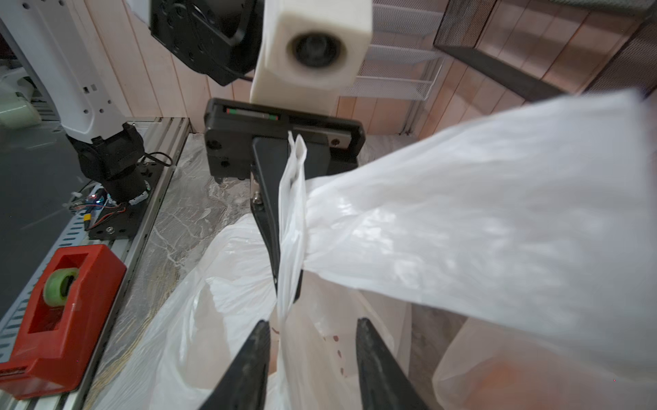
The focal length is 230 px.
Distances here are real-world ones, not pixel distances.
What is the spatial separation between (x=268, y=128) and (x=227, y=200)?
398 millimetres

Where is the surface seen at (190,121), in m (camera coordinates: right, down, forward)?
(-0.383, -0.230, 0.704)

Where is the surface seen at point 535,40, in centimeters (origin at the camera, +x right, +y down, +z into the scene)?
(42.3, -28.9, 44.0)

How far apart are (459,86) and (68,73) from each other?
2.552ft

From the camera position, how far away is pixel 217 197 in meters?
0.492

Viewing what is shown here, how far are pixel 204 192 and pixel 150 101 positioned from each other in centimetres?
37.3

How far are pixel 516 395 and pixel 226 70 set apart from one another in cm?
40.0

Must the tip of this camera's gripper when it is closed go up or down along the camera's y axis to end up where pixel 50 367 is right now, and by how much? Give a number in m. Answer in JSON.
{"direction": "down", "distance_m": 0.114}

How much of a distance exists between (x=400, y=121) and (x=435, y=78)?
0.163 m

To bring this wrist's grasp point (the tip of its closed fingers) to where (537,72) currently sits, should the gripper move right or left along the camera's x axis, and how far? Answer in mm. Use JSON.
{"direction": "right", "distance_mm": 426}

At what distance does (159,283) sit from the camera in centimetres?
36.3

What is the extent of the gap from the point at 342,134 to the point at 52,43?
0.367m

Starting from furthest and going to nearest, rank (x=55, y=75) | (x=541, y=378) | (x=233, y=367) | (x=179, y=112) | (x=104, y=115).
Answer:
(x=179, y=112) > (x=104, y=115) > (x=55, y=75) > (x=541, y=378) > (x=233, y=367)

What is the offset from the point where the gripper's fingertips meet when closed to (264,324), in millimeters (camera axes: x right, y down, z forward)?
(-20, -7, -8)

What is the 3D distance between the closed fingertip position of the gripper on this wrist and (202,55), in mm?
214

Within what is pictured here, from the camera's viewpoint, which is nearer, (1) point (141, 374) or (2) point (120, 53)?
(1) point (141, 374)

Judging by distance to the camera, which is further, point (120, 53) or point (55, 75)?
point (120, 53)

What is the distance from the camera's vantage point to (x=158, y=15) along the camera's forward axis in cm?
18.4

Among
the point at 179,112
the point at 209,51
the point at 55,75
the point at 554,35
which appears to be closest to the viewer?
the point at 209,51

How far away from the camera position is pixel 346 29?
0.246 feet

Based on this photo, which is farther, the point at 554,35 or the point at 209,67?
the point at 554,35

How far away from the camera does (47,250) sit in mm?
385

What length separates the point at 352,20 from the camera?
0.241ft

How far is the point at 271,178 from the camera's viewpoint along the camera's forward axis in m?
0.117

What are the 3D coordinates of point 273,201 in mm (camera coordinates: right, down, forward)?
(-20, -1, 112)

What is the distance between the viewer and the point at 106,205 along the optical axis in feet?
1.434

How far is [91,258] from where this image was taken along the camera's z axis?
0.312m
